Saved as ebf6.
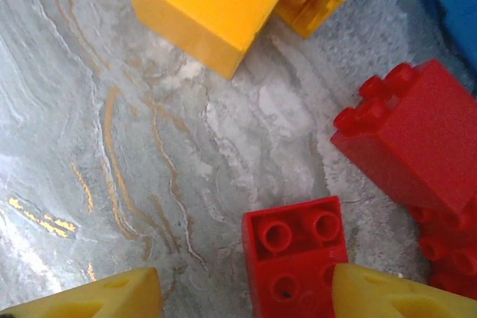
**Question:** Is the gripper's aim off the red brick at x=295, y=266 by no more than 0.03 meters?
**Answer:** yep

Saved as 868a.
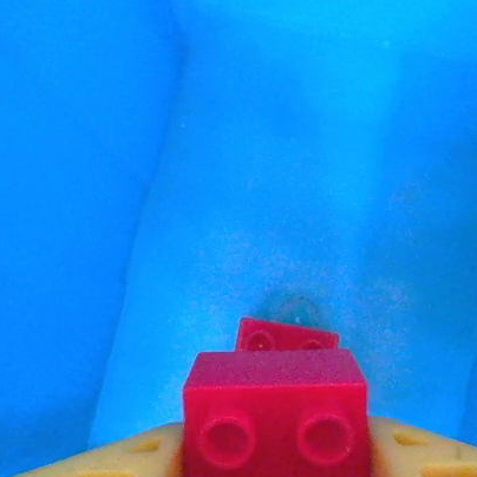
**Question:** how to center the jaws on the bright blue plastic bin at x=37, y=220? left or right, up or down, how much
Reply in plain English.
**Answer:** It needs 0.057 meters to the left and 0.035 meters up.

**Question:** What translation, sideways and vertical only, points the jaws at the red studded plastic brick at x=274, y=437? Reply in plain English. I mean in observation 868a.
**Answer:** It needs 0.001 meters to the left and 0.014 meters up.

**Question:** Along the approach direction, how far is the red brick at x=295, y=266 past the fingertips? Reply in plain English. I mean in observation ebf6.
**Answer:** About 0.007 meters, forward only.

